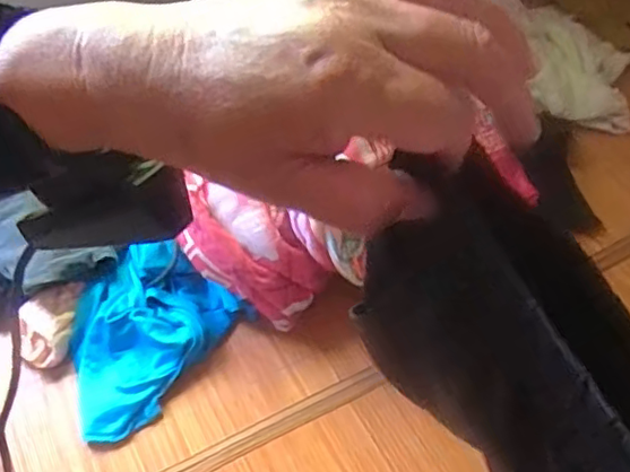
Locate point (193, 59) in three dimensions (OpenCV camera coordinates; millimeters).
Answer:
(-37, -55, 204)

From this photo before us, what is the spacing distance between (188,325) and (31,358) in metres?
0.17

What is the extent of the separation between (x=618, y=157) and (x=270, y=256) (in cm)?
61.3

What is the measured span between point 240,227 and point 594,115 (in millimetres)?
627

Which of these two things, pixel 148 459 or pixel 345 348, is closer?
pixel 148 459

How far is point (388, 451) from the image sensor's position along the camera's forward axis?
2.346ft

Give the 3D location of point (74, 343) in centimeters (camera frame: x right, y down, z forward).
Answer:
(-27.5, 12.3, 76.4)

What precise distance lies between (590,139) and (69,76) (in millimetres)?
975

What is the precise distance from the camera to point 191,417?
0.73 meters

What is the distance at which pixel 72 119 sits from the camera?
0.22m

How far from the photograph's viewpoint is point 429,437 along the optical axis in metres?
0.72

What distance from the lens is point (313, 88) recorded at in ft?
0.64

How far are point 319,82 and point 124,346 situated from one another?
634 mm

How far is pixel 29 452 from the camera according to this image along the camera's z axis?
68.7cm

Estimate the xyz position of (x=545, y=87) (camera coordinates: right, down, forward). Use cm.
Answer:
(35.5, -22.9, 99.0)

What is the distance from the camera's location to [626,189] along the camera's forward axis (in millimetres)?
983

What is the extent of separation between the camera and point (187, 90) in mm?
201

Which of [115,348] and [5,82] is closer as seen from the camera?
[5,82]

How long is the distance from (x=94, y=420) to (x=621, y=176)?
82.0cm

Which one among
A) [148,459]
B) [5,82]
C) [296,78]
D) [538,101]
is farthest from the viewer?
[538,101]

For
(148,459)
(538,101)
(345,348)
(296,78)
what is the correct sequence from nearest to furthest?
(296,78) < (148,459) < (345,348) < (538,101)

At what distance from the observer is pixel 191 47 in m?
0.20

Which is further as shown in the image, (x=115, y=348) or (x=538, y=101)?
(x=538, y=101)
